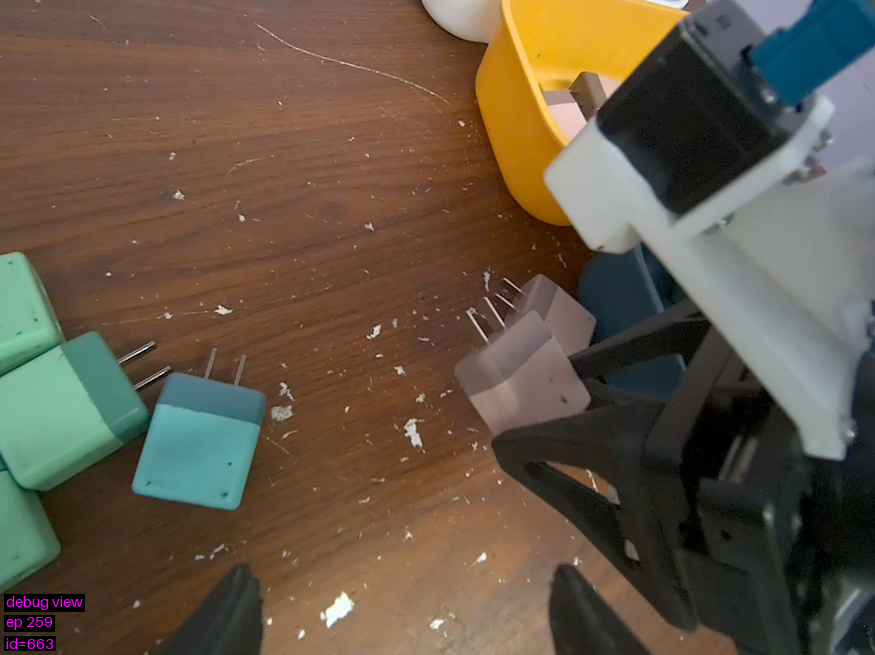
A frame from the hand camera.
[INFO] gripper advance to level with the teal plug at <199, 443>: 79mm
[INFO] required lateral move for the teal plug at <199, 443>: left
